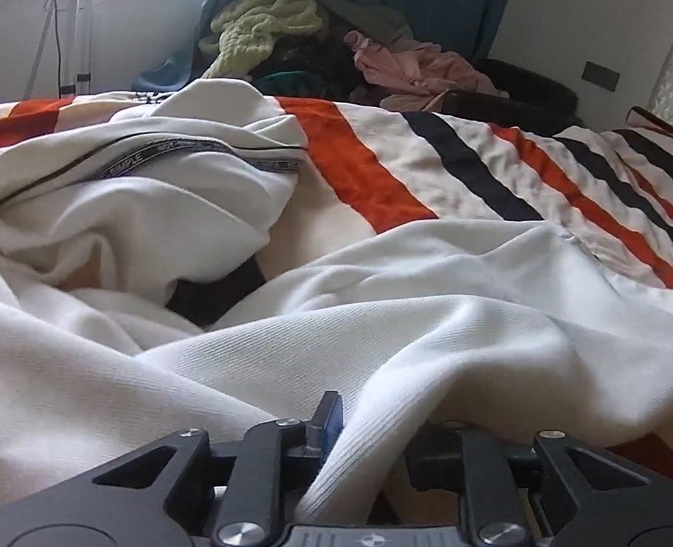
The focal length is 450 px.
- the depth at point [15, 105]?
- 44.1 cm
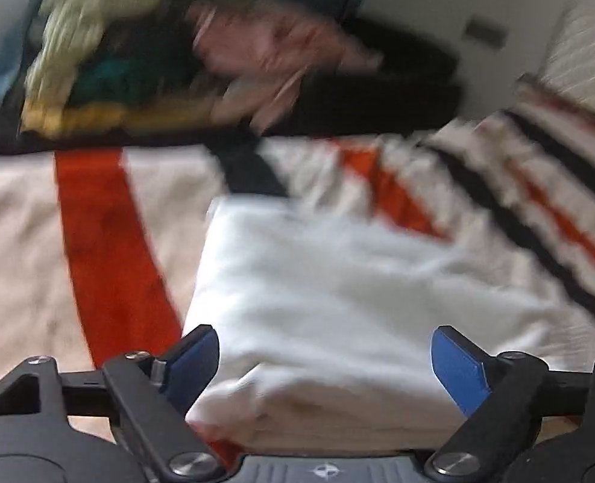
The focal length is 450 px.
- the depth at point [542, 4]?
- 120.5 cm
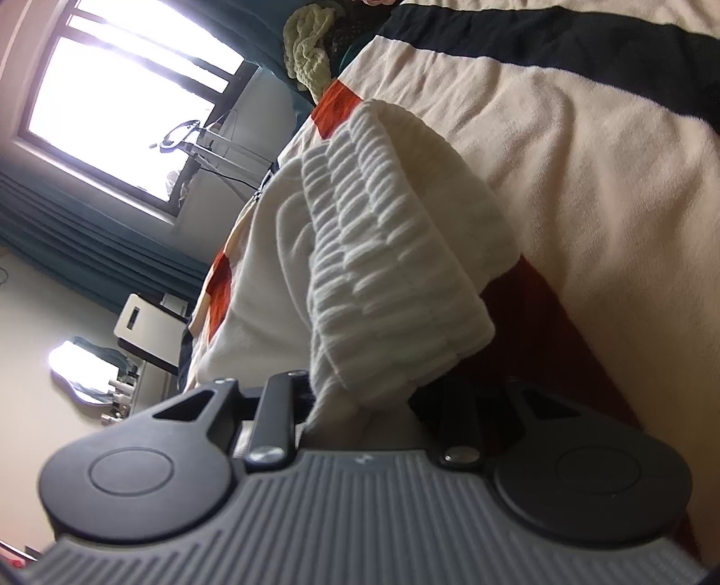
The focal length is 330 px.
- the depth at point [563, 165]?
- 14.2 cm
